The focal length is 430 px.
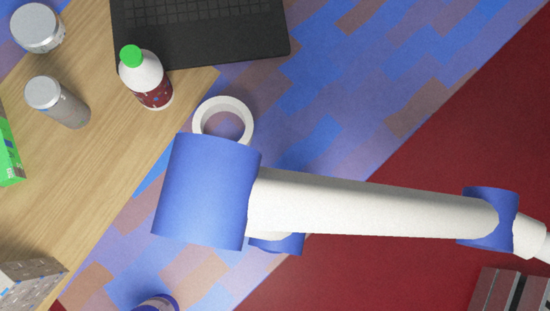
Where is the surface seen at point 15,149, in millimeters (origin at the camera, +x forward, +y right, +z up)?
(740, -442, 11)

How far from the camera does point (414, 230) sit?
50.6 cm

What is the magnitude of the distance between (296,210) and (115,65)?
54.2cm

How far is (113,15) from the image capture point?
0.786m

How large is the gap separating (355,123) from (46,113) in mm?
509

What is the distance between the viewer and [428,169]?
1561 millimetres

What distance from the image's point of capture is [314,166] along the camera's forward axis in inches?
30.35

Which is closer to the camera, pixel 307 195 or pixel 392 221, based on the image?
pixel 307 195

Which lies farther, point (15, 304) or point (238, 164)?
point (15, 304)

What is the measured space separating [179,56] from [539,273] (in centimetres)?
144.8

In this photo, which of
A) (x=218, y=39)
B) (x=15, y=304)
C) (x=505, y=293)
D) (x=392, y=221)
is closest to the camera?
(x=392, y=221)

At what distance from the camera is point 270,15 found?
804mm

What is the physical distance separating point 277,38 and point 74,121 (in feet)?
1.250

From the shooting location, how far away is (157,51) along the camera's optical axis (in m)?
0.779

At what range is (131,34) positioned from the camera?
782 mm

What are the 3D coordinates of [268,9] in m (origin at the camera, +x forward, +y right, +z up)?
(0.804, -0.013, 0.271)

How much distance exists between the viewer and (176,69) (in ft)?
2.558
